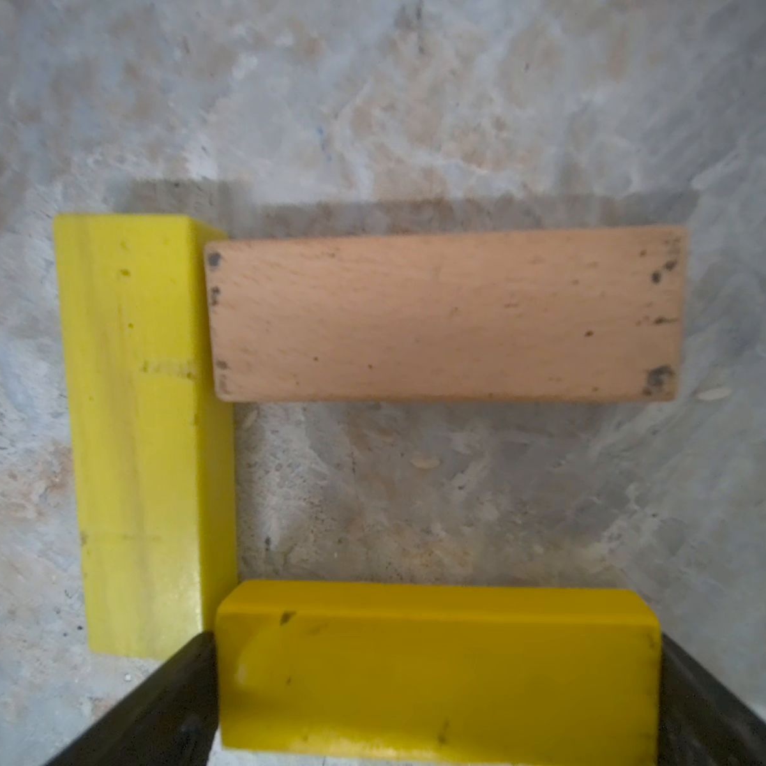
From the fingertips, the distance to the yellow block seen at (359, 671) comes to 16mm.
